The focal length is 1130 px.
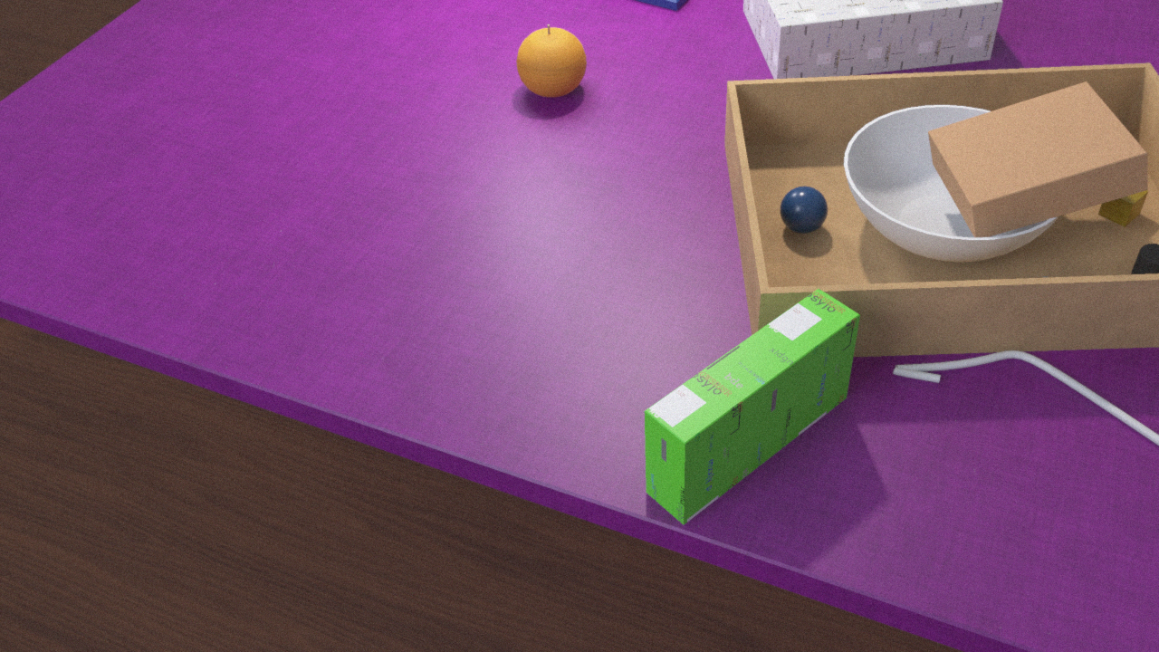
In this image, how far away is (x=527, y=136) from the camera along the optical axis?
1.177m

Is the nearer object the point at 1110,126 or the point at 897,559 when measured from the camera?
the point at 897,559

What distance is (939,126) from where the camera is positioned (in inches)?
41.87

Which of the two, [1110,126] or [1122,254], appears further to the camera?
[1122,254]

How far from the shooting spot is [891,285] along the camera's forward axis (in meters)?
0.880

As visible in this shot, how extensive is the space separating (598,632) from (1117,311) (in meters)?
0.901

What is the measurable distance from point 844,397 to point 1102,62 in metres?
0.583

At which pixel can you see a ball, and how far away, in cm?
(803, 209), 100.9 cm

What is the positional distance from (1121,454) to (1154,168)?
35.1 centimetres

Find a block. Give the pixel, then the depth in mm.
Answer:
[1124, 208], 1012 mm

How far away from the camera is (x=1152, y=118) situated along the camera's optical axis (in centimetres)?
106.3

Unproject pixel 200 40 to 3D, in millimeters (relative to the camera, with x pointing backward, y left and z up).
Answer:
(-1352, 452, 340)

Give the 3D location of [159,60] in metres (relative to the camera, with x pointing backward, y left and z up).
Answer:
(-1.325, 0.490, 0.310)

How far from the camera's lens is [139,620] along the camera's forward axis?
1626 mm

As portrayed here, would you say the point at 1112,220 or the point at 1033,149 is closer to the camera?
the point at 1033,149

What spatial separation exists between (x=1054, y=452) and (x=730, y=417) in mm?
264

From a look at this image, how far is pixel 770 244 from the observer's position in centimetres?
103.1

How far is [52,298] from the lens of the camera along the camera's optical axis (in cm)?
103.6

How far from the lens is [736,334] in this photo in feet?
3.138
